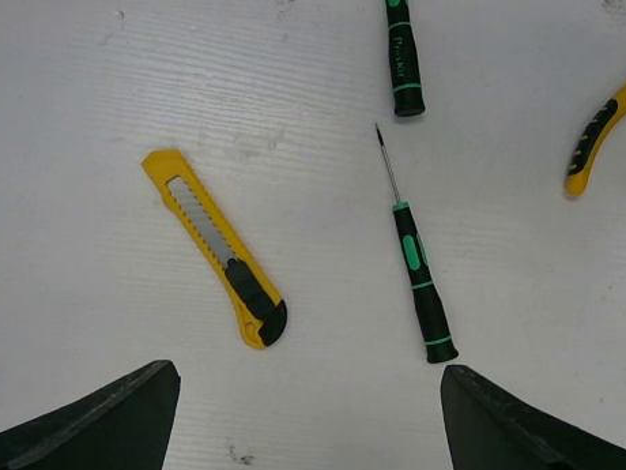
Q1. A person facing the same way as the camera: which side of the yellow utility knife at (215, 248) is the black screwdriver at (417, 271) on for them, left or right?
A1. Right

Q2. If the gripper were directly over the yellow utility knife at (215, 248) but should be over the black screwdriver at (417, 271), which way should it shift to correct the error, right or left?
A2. Right

